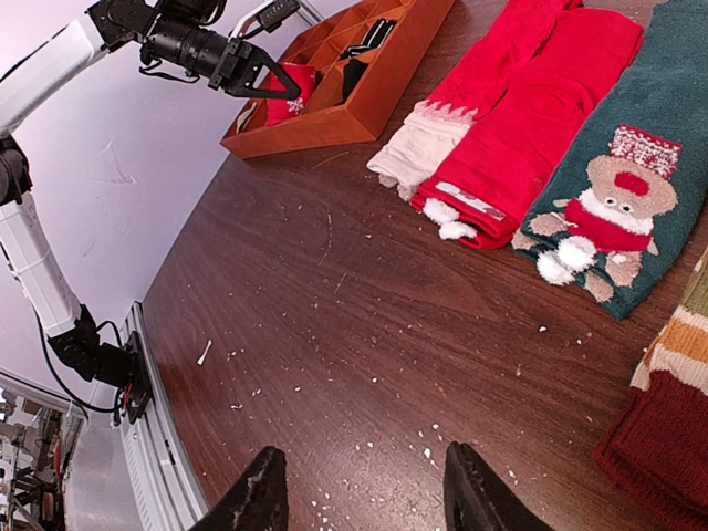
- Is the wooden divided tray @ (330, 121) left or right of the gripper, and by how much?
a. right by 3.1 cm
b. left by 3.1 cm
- b
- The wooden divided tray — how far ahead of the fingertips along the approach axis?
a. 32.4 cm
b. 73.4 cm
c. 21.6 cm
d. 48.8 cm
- a
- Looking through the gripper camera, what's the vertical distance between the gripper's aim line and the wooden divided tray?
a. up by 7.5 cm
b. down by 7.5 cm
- a
